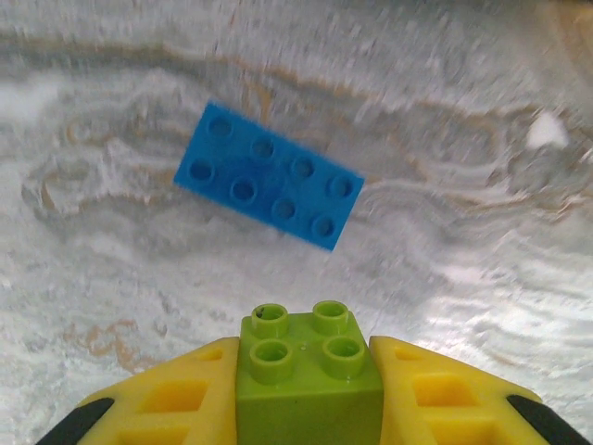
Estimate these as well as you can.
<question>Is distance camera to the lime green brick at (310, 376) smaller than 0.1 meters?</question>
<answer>Yes.</answer>
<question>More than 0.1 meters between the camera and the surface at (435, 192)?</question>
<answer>Yes.</answer>
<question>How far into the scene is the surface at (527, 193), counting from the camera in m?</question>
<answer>~0.173 meters.</answer>
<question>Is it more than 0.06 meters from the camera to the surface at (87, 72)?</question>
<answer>Yes.</answer>
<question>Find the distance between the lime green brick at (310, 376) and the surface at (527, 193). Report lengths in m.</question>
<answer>~0.152 meters.</answer>
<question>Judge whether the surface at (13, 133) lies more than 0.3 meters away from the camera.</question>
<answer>No.</answer>
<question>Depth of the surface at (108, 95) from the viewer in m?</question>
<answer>~0.138 meters.</answer>
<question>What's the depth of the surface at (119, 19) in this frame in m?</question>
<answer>~0.136 meters.</answer>
